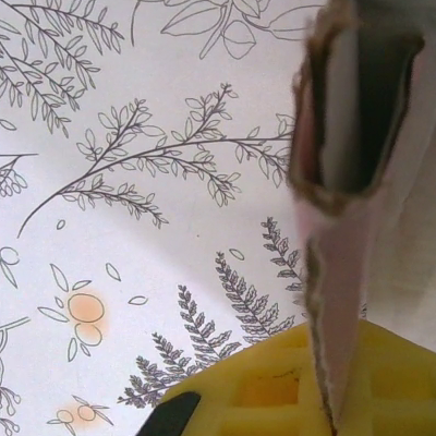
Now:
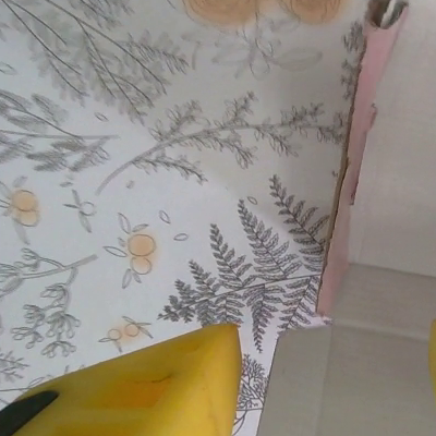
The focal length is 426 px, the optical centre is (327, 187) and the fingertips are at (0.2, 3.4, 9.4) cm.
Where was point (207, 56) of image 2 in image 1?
[153, 22]
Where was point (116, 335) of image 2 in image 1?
[67, 417]
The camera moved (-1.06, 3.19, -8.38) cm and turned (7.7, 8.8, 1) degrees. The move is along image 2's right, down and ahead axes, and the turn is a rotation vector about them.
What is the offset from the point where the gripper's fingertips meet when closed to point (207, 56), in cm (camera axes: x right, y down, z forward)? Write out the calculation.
Same point in image 1: (153, 22)
Lens distortion: small
Corrected for the turn = (153, 22) rotated by (-7.7, -8.8, -1) degrees = (78, 79)
Shift in x = 78 - 207 = -129 px
Pixels from centre = 78 - 327 = -249 px
Depth = (focal length × move right - pixels from centre × move ahead) / shift = (426 × (-1.06) - (-249) × (-8.38)) / (-129) = (-451.56 - 2086.62) / (-129) = -2538.18 / (-129) = 19.7 cm
Right of the camera = (x - centre x) × depth / focal length = (207 - 327) × 19.7 / 426 = -5.5 cm
Down from the camera = (y - centre y) × depth / focal length = (56 - 187) × 19.7 / 426 = -6.1 cm
From the fingertips = (right, down, depth) - fingertips = (-5.5, -6.1, 19.7) - (0.2, 3.4, 9.4) = (-5.7, -9.5, 10.3) cm
Would the fingertips close on that exact spot? no
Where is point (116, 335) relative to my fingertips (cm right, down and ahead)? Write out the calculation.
Same point in image 1: (67, 417)
Lens distortion: small
Corrected for the turn = (67, 417) rotated by (-7.7, -8.8, -1) degrees = (-60, 540)
Shift in y = 540 - 335 = 205 px
Pixels from centre = 540 - 187 = 353 px
Depth = (focal length × move down - pixels from centre × move ahead) / shift = (426 × 3.19 - 353 × (-8.38)) / 205 = (1358.94 - (-2958.14)) / 205 = 4317.08 / 205 = 21.1 cm
Right of the camera ≈ -10.6 cm
Down from the camera ≈ 7.4 cm
From the fingertips = (right, down, depth) - fingertips = (-10.6, 7.4, 21.1) - (0.2, 3.4, 9.4) = (-10.8, 4.0, 11.7) cm
Would the fingertips close on that exact spot? no
